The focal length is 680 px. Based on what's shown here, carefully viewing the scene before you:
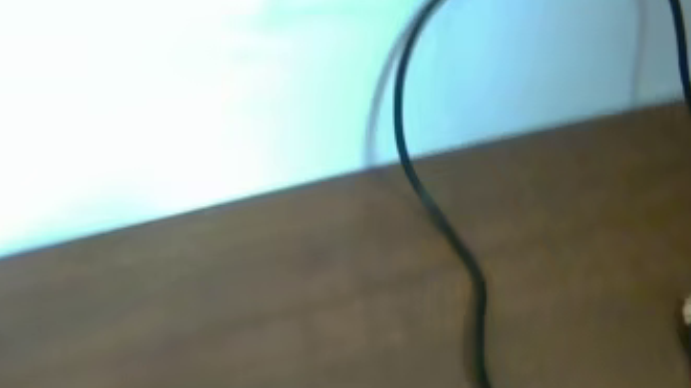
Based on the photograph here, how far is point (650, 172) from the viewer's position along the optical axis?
18.37 inches

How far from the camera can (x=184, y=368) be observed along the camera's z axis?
395 mm

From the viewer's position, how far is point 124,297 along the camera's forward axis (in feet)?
1.435

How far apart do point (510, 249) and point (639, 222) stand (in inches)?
3.42

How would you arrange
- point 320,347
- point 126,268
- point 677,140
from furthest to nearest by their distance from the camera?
1. point 677,140
2. point 126,268
3. point 320,347

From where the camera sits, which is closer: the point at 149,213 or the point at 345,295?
the point at 345,295

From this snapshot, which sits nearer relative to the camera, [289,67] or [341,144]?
[289,67]

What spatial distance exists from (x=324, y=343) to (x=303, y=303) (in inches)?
1.28

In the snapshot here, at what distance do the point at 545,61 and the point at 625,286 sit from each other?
6.36 inches

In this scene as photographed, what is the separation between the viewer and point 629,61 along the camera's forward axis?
483 millimetres

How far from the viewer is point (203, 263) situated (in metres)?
0.450

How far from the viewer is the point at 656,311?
0.389m

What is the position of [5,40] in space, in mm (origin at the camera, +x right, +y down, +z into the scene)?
(-184, -82, 374)

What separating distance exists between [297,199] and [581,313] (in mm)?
205

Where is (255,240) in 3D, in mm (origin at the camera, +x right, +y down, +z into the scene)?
(-61, 32, 459)

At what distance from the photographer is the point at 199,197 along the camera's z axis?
485mm

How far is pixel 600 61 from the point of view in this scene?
47.7cm

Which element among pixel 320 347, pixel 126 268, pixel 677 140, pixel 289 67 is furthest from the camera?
pixel 677 140

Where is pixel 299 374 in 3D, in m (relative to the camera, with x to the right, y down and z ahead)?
(-0.026, 0.104, 0.384)

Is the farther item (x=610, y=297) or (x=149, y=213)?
(x=149, y=213)

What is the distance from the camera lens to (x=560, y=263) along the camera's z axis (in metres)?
0.420

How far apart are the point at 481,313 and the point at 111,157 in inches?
10.04
